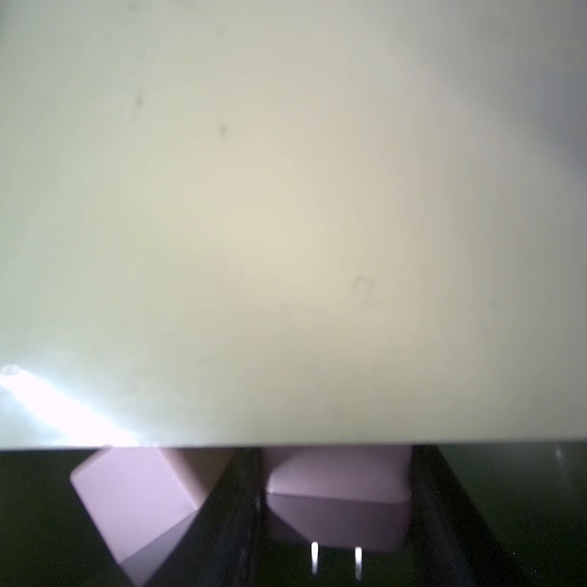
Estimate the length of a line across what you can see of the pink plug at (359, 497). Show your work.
Physical span ≈ 3.8 cm
Endpoints: (265, 497), (411, 498)
Span in pixels = √((411 − 265)² + (498 − 497)²) = 146 px
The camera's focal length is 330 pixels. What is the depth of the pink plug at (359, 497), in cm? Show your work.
Depth = focal length × physical span ÷ span in pixels = 330 × 3.8 ÷ 146 = 8.6 cm
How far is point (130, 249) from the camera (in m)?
0.062
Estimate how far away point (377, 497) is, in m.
0.085
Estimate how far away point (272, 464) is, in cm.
9.0
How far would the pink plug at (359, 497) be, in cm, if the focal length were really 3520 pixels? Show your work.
Depth = focal length × physical span ÷ span in pixels = 3520 × 3.8 ÷ 146 = 91.6 cm
